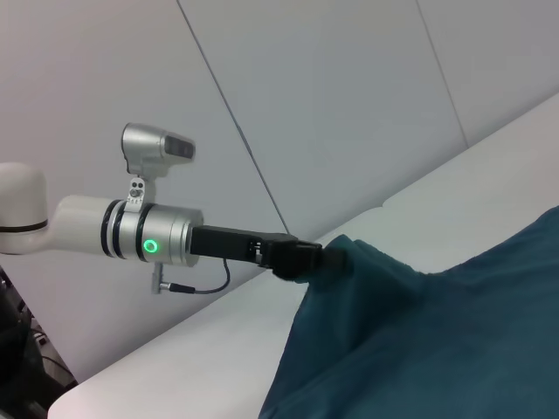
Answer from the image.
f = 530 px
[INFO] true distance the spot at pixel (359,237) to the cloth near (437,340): 355 mm
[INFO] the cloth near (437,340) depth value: 477 mm
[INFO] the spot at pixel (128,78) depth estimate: 776 mm
